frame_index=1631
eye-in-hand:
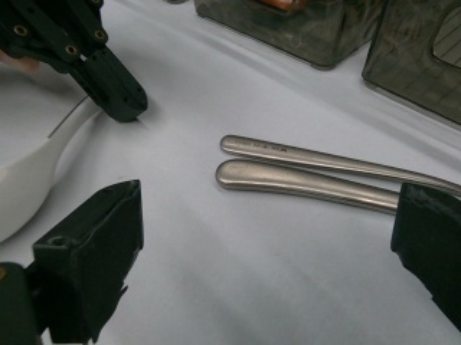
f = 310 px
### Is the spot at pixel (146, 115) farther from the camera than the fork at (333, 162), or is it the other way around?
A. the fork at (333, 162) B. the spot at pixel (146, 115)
B

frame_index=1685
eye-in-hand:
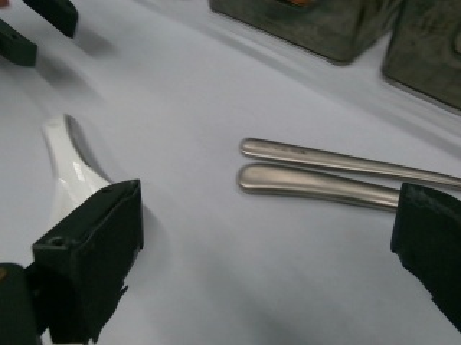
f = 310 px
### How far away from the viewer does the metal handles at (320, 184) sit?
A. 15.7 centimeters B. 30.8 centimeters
A

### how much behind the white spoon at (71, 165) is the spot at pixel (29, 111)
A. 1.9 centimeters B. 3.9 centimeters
B

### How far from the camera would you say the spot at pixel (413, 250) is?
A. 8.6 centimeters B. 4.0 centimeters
A

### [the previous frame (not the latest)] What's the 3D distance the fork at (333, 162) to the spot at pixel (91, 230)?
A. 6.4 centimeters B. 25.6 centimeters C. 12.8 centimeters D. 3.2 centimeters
C

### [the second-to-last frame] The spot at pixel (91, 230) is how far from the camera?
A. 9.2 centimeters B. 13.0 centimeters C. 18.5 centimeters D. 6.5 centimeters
D

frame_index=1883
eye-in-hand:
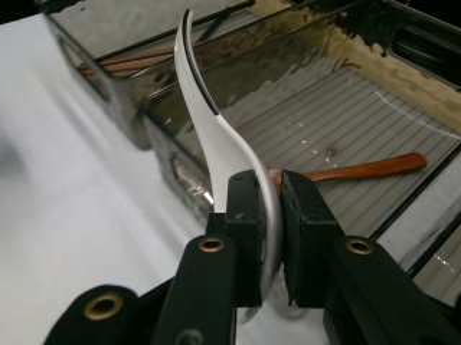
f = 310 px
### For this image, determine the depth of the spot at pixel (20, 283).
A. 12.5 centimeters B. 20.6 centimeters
B

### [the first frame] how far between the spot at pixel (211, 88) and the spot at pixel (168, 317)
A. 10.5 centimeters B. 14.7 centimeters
B

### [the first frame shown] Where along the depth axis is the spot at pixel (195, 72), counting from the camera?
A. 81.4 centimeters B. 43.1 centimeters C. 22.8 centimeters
C

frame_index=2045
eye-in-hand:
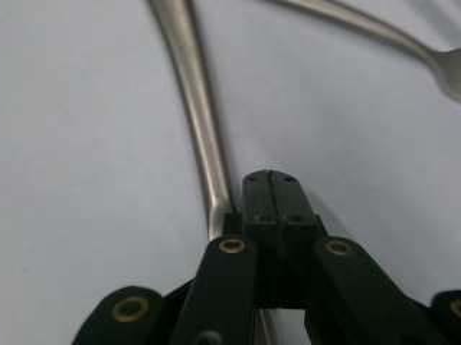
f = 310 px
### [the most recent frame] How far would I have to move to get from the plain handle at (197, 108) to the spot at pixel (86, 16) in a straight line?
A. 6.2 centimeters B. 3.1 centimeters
A

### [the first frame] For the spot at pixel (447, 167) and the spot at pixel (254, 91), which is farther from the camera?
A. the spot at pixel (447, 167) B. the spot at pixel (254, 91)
B

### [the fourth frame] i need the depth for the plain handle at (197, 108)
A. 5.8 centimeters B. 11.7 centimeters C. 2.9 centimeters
B

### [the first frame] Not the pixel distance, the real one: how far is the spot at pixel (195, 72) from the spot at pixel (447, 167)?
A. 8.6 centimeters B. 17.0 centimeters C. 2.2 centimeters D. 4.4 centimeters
B

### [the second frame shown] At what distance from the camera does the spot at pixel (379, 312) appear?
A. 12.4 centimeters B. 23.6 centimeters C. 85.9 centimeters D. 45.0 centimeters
A

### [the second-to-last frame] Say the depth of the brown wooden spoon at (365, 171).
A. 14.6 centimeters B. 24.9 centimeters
B

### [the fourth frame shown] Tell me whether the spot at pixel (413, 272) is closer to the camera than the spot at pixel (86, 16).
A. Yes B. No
A

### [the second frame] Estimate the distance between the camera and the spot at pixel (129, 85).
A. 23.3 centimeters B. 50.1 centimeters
A

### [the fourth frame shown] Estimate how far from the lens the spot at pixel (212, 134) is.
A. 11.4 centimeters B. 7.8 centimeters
A

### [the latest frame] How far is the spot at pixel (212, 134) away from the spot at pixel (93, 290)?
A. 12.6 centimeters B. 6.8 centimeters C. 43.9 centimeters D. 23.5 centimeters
B

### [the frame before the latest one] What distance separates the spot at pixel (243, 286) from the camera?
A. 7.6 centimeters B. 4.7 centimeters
A

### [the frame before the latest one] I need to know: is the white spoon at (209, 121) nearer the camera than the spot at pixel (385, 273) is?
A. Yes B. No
B

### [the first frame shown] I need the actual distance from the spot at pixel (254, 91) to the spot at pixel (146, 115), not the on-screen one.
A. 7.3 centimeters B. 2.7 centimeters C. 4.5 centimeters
A

